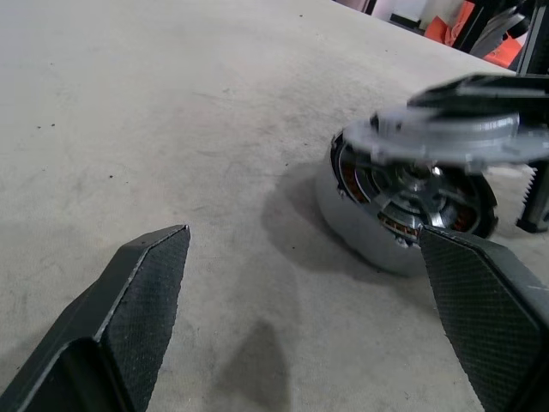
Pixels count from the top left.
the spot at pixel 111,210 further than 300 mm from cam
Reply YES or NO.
NO
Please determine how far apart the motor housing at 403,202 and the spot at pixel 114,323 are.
133 mm
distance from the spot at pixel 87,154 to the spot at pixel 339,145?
132 mm
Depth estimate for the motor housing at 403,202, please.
156 mm
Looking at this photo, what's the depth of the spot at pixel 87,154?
173 mm
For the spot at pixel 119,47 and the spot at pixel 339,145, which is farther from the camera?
the spot at pixel 119,47
